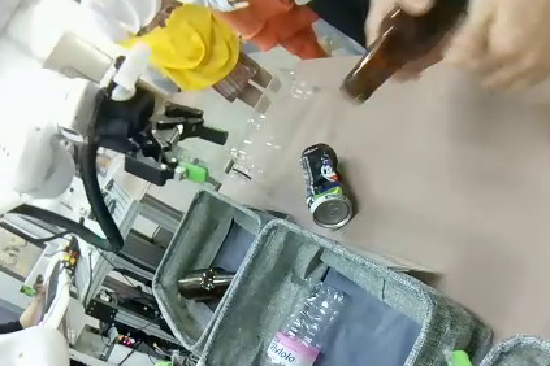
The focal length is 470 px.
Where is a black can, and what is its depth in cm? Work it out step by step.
Location: (327, 187)
Edges: (305, 194), (342, 181)
Size in the image = sqrt((342 - 305)^2 + (194 - 181)^2) = 39 px
True size ≈ 5.3 cm
Depth = focal length * true size / size in the image = 470 * 5.3 / 39 = 63.9 cm
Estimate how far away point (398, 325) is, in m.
0.482
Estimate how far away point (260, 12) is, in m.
1.077
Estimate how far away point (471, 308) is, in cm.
43.6
